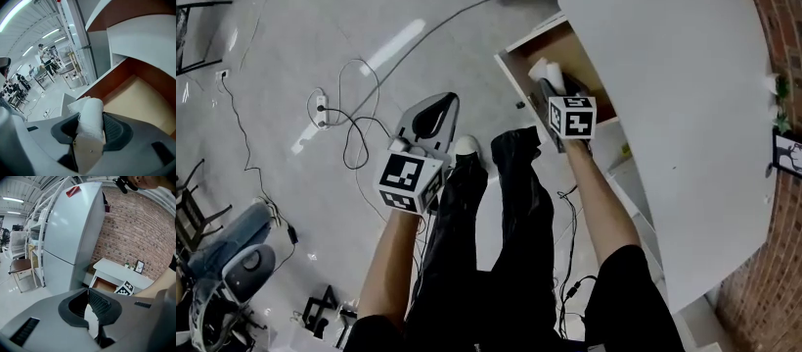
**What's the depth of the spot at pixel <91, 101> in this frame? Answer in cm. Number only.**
10.4

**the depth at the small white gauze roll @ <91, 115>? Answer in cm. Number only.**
8.7

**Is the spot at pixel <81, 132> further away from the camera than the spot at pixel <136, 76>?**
No.

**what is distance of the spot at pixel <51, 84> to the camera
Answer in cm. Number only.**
187.3

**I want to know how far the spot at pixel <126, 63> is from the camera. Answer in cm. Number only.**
15.2

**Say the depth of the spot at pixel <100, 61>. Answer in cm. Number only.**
33.2

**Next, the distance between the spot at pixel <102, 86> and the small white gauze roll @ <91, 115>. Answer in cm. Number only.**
13.1

